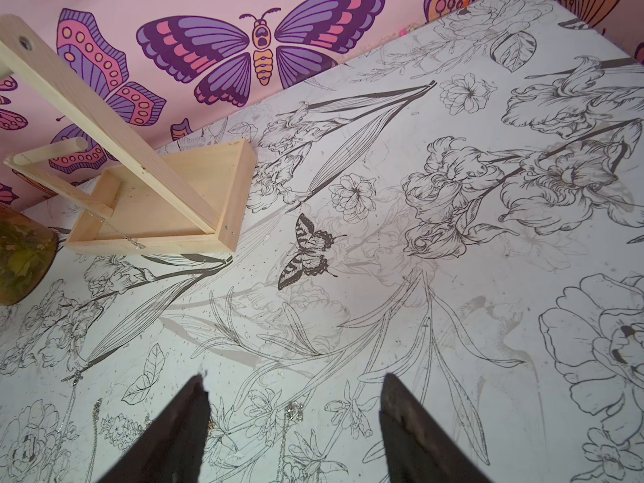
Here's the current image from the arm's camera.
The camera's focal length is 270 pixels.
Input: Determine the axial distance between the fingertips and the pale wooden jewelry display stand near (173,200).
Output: 7.9 inches
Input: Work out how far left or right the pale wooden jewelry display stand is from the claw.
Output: 4.8 inches to the left
